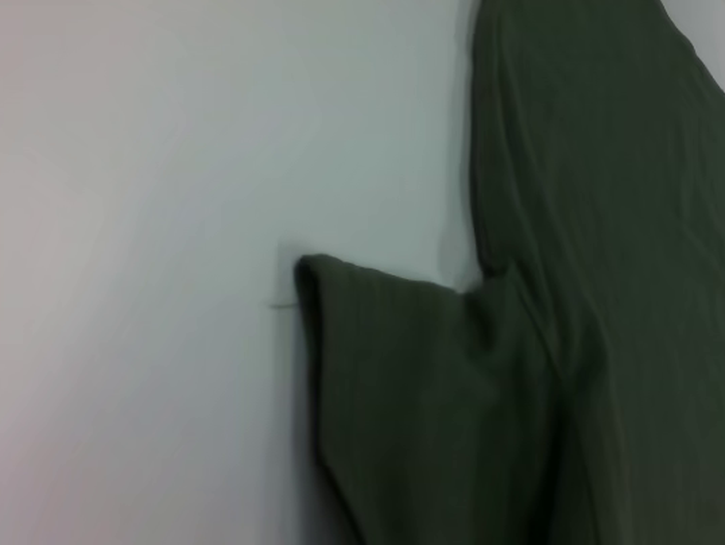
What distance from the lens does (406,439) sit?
0.223 meters

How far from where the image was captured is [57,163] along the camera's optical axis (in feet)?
0.570

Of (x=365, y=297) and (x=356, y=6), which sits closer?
(x=365, y=297)

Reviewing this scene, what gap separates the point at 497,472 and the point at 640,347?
142 millimetres

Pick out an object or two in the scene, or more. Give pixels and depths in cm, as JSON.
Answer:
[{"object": "sleeve", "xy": [410, 395], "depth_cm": 23.1}]

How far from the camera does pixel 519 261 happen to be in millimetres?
297

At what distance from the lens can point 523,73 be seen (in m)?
0.379

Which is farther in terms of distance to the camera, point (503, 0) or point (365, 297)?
point (503, 0)

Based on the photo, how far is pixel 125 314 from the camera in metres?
0.172

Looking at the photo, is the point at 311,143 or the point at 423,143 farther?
the point at 423,143

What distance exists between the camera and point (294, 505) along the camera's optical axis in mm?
185

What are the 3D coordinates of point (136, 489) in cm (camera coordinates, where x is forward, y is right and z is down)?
(15.9, -4.4, 4.2)

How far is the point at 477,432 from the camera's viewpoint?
9.79 inches

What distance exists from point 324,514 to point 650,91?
42.4 cm

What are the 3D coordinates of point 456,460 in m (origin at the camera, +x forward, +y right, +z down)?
(0.235, 0.027, 0.054)

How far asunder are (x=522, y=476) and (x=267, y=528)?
104mm

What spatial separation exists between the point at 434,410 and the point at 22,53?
0.141m

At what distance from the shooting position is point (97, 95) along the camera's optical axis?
190mm
